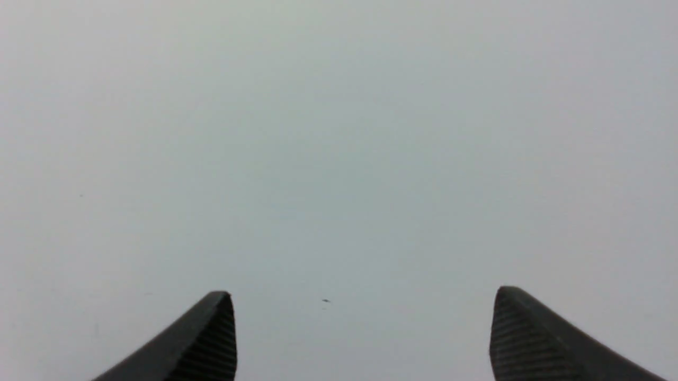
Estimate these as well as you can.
Prompt: Camera-to-spot at pixel (x=434, y=198) range?
Response: 0.368 m from the camera.

Prompt: What is the Euclidean distance between the spot at pixel (x=434, y=198) and the spot at pixel (x=491, y=38)?
Response: Straight line: 0.121 m.

Prompt: How far away does the spot at pixel (x=505, y=128) sit from the point where this was shot?
Response: I'd estimate 0.345 m.

Prompt: Tell me if the spot at pixel (x=628, y=335) is nearer to the camera than 0.7 m. Answer yes or no.
Response: Yes

